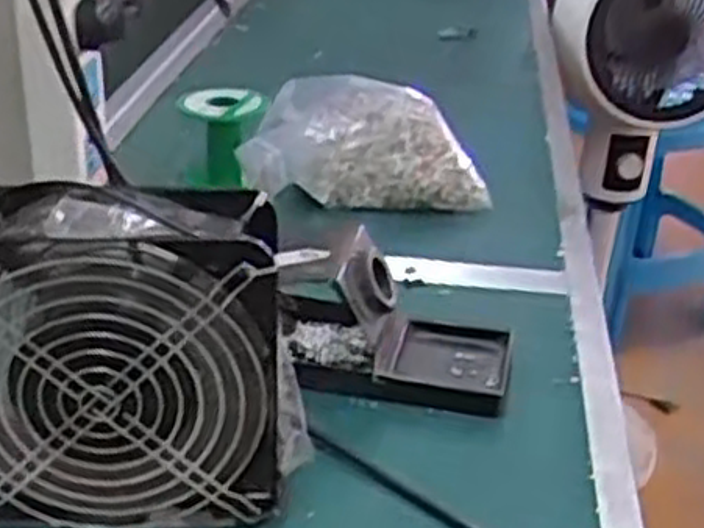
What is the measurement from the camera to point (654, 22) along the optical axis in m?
1.448

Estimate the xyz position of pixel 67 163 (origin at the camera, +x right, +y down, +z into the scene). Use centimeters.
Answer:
(-17.8, -6.3, 65.2)

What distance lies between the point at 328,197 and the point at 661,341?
4.336 feet

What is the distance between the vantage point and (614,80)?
4.815 ft

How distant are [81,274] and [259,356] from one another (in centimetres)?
8.2

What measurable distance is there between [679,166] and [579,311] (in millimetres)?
1566

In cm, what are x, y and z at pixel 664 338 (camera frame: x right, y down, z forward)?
(58.1, 13.8, 196.0)

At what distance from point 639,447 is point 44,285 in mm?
1529

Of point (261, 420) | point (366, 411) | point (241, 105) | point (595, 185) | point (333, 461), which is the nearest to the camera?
point (261, 420)

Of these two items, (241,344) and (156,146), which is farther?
(156,146)

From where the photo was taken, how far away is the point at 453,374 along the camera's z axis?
0.586 meters

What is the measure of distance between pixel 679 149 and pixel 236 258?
182.3cm

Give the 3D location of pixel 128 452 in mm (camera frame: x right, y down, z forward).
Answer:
(-97, 82, 454)

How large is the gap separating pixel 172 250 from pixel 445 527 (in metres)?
0.185

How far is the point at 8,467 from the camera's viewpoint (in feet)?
1.497

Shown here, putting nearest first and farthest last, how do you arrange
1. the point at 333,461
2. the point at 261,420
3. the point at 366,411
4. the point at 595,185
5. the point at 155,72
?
the point at 261,420 → the point at 333,461 → the point at 366,411 → the point at 155,72 → the point at 595,185

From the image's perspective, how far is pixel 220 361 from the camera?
1.434 ft

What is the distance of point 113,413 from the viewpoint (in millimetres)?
444

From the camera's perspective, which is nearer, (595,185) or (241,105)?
(241,105)

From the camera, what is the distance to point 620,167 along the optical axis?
59.74 inches

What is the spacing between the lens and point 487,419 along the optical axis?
559 mm

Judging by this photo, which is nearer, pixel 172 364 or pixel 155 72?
pixel 172 364

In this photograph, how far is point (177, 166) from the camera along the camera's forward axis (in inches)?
31.55
